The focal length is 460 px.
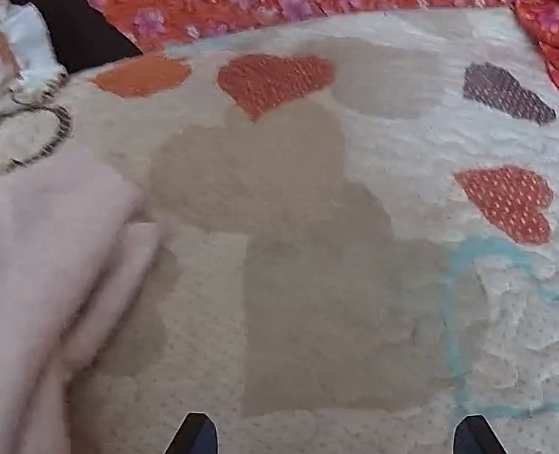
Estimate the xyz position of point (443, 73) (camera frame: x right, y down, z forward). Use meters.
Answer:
(0.118, -0.118, 0.316)

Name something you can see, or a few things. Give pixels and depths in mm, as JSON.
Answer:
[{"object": "quilt", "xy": [418, 310], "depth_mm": 195}]

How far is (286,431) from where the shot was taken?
161mm

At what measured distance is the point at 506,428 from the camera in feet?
0.500

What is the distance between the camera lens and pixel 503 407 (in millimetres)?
159

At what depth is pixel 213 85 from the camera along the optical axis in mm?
324

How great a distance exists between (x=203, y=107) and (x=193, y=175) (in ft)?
0.227

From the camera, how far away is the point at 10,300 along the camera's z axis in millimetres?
161

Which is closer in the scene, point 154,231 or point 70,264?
point 70,264

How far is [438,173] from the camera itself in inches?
9.74

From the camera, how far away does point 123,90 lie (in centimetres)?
34.1

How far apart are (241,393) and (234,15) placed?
0.380 metres

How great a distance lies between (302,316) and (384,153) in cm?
11.4

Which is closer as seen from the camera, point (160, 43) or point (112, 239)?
point (112, 239)

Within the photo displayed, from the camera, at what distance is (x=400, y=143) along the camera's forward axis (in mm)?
265

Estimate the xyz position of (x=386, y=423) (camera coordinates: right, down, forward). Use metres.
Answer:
(0.040, 0.074, 0.160)

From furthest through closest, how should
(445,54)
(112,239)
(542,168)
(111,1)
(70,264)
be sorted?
1. (111,1)
2. (445,54)
3. (542,168)
4. (112,239)
5. (70,264)

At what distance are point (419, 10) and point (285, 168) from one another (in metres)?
0.278
